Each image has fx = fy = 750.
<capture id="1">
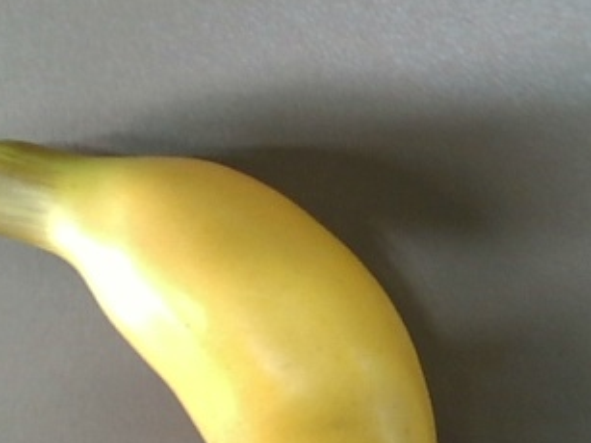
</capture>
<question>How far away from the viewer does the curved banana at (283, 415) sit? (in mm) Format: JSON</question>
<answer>{"estimate_mm": 117}</answer>
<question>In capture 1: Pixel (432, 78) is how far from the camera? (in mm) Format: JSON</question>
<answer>{"estimate_mm": 139}</answer>
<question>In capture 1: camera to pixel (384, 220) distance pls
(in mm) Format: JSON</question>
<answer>{"estimate_mm": 146}</answer>
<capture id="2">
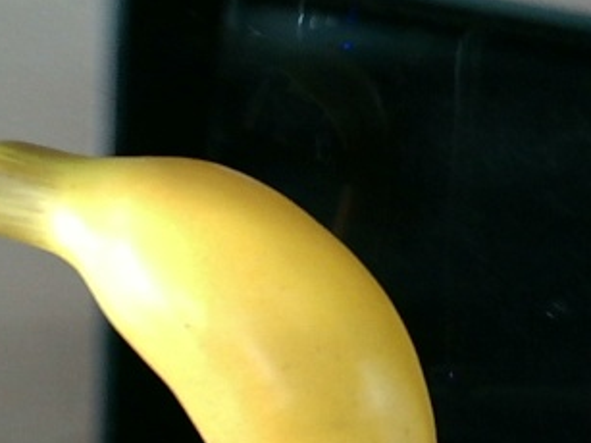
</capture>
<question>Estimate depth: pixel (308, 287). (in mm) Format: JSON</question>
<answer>{"estimate_mm": 120}</answer>
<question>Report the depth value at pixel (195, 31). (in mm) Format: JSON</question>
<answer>{"estimate_mm": 276}</answer>
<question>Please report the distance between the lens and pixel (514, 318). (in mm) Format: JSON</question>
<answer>{"estimate_mm": 311}</answer>
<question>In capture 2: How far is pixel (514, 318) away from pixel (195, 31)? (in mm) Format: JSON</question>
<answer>{"estimate_mm": 172}</answer>
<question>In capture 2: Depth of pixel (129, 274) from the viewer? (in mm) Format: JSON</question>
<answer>{"estimate_mm": 124}</answer>
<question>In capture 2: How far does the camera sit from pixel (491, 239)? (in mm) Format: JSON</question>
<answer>{"estimate_mm": 301}</answer>
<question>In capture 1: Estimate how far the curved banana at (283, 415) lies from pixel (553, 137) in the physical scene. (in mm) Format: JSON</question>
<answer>{"estimate_mm": 71}</answer>
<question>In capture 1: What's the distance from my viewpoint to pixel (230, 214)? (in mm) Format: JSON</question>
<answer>{"estimate_mm": 126}</answer>
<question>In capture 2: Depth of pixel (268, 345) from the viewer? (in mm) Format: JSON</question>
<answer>{"estimate_mm": 115}</answer>
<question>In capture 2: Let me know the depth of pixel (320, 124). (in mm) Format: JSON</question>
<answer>{"estimate_mm": 293}</answer>
